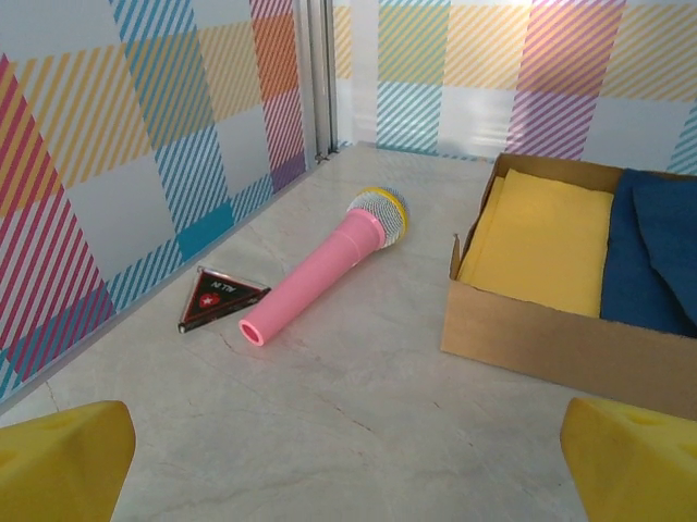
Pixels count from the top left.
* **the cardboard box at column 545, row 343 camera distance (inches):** 9.0
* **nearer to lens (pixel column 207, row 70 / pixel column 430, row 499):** pixel column 430, row 499
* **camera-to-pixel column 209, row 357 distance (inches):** 10.7
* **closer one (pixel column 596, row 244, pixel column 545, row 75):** pixel column 596, row 244
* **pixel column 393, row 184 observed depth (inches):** 18.7
